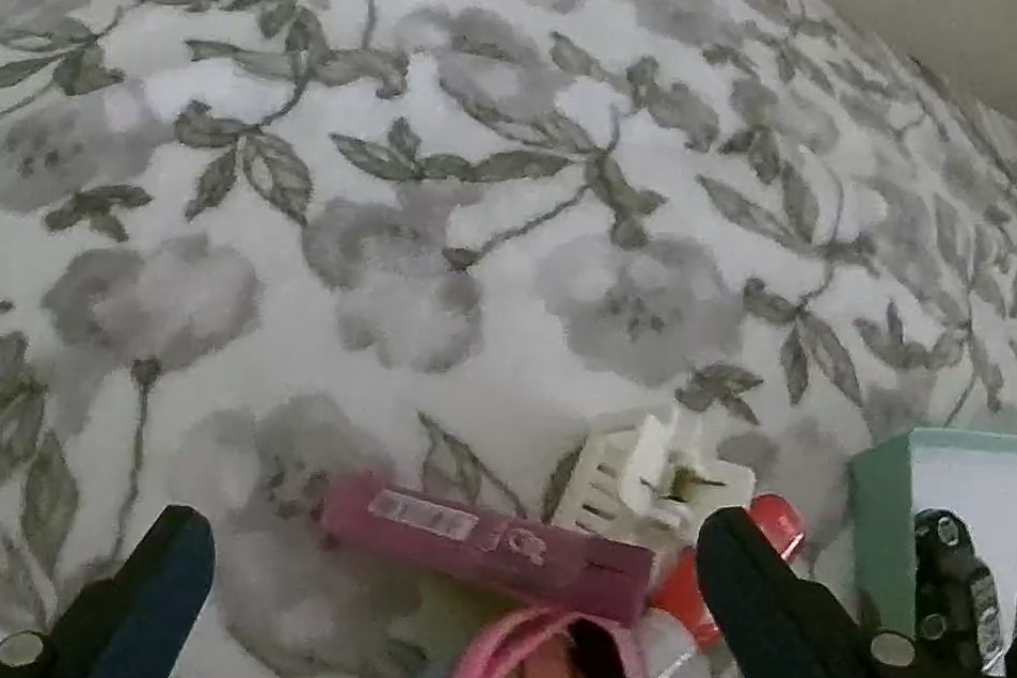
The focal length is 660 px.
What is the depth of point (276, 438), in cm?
17.1
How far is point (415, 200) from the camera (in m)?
0.21
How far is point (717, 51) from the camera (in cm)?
29.0
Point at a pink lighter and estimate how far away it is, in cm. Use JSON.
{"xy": [562, 568], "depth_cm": 13.7}
